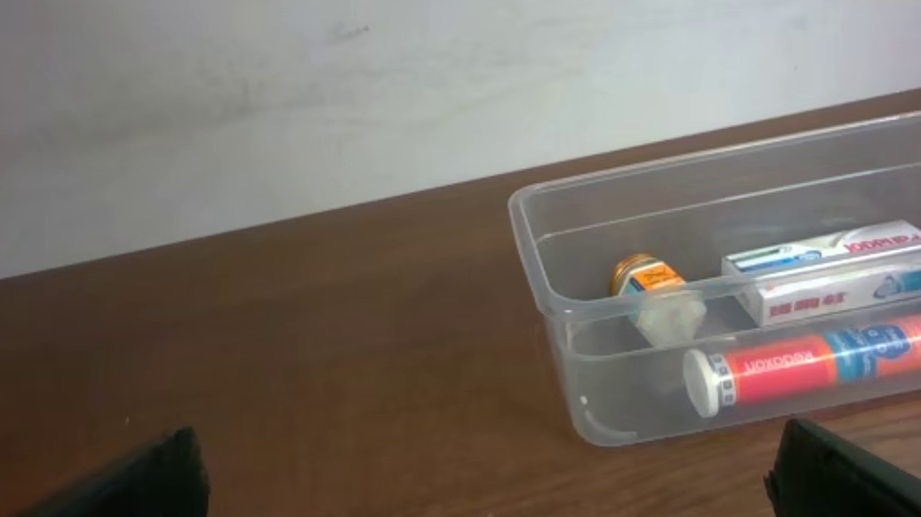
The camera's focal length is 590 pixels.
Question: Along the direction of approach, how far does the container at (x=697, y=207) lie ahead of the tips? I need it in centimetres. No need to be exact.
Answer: 27

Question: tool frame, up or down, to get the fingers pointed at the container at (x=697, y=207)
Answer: down

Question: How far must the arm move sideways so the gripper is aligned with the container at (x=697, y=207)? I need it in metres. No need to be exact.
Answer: right 0.13

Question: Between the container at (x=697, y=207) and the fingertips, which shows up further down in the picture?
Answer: the fingertips

